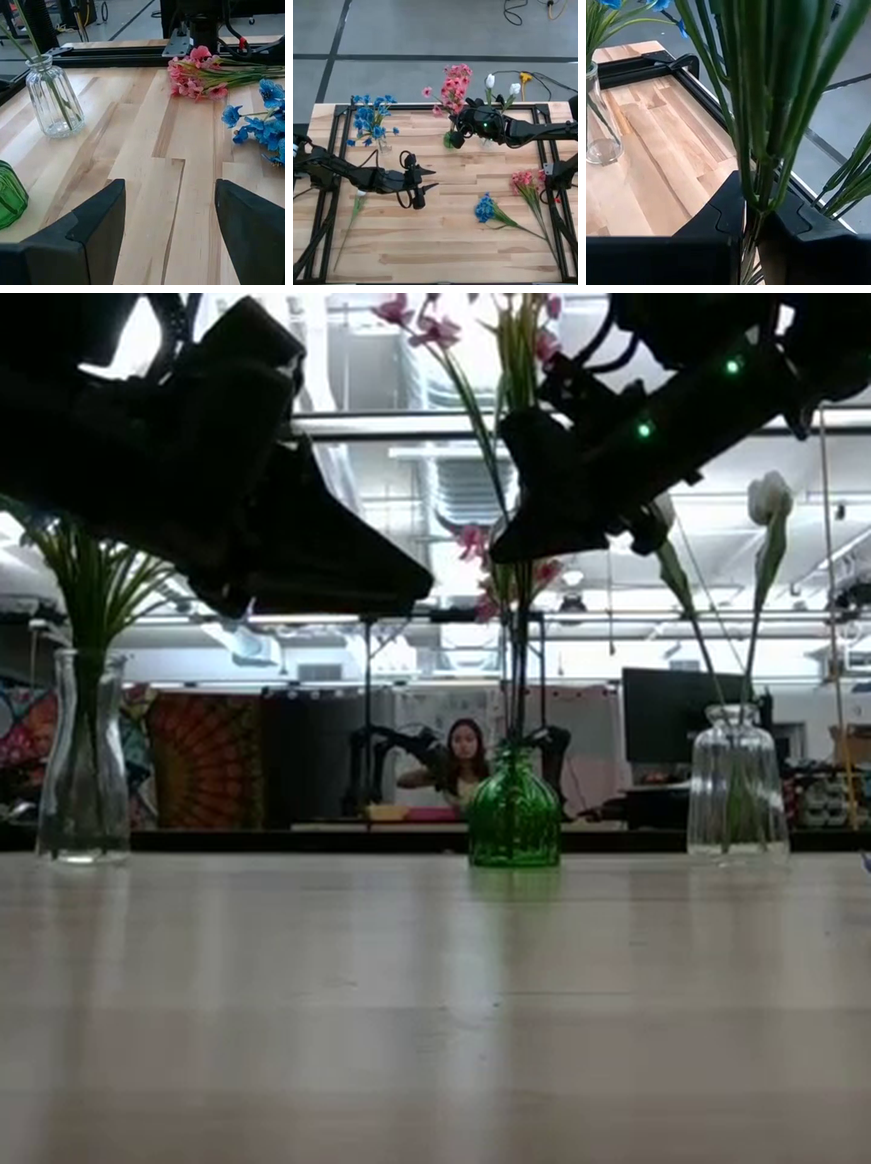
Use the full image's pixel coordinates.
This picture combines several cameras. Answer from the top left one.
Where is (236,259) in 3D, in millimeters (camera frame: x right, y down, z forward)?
(32, 39, 85)

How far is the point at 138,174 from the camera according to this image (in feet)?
0.994

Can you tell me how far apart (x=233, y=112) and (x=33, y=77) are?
0.257 metres

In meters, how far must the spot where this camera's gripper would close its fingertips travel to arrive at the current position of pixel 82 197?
0.198

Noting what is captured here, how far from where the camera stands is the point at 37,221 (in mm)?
267

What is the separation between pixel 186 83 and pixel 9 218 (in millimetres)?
313

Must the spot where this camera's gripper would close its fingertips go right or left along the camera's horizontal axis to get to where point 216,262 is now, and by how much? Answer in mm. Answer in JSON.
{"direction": "right", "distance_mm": 50}

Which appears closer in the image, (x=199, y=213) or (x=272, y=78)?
(x=199, y=213)

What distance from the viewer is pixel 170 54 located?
530 mm

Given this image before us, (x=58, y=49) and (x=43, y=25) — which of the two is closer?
(x=58, y=49)

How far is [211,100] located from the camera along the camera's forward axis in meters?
0.413

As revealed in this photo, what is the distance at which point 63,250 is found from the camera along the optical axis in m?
0.047

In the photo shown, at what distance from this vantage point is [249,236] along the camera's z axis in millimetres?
76

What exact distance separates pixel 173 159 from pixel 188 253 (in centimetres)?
12.2

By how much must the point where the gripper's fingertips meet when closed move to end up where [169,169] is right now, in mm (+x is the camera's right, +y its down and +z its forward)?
(20, 12, 193)

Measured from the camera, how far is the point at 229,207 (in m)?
0.089

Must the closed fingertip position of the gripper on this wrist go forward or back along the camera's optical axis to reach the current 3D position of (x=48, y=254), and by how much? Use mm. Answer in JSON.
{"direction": "back", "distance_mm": 68}

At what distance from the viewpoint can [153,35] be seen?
11.087 feet

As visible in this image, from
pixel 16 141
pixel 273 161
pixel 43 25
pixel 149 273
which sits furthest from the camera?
pixel 43 25

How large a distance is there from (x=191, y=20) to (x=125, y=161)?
32.1 centimetres

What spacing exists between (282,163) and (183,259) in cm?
14.8

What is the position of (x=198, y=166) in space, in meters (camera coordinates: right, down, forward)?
(0.066, 0.028, 0.301)

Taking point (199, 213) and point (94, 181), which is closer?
point (199, 213)

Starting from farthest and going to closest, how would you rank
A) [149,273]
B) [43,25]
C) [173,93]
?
[43,25], [173,93], [149,273]

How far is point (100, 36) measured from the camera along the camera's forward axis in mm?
3514

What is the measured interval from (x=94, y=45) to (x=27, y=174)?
18.15 inches

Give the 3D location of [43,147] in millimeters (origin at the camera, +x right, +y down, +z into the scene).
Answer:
(-141, 7, 368)
